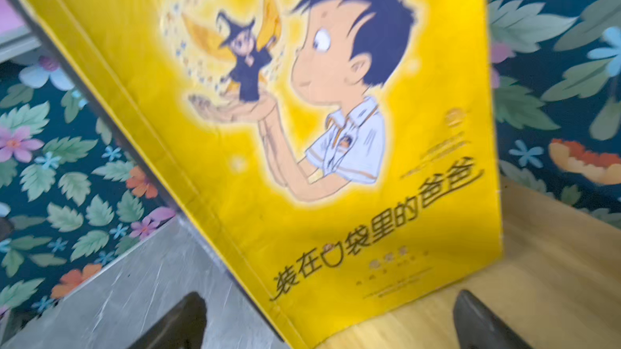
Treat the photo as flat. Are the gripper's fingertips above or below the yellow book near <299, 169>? Below
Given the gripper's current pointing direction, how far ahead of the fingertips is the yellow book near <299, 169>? 0.044 m
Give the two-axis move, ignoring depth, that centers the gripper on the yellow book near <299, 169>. Left: 0.010 m / up: 0.026 m
